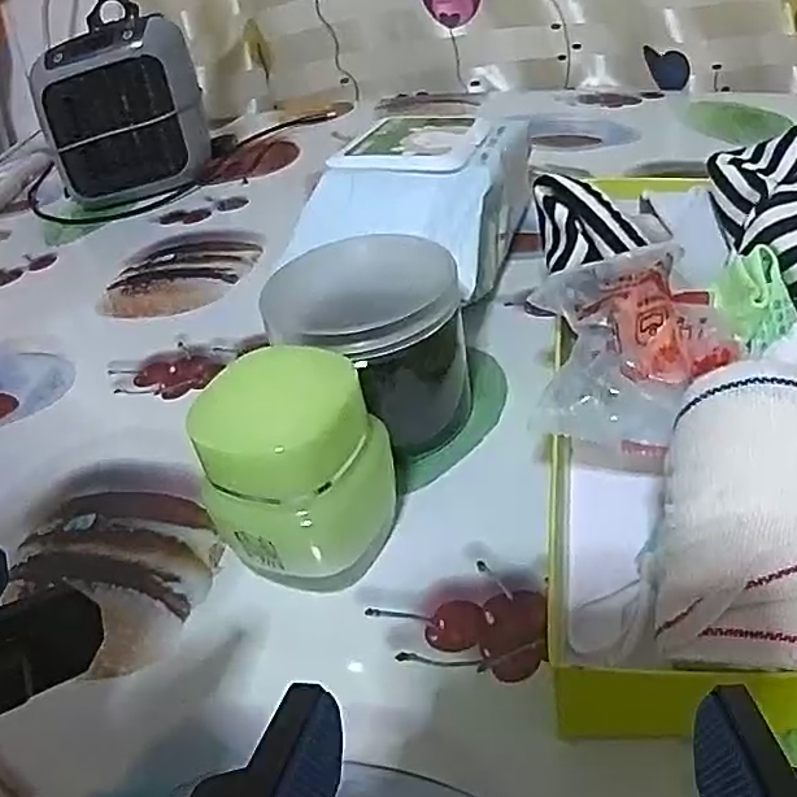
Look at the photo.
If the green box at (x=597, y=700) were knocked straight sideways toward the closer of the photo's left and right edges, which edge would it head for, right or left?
right
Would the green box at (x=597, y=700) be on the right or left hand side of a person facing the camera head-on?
left
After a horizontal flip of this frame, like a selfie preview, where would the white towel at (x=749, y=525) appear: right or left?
left
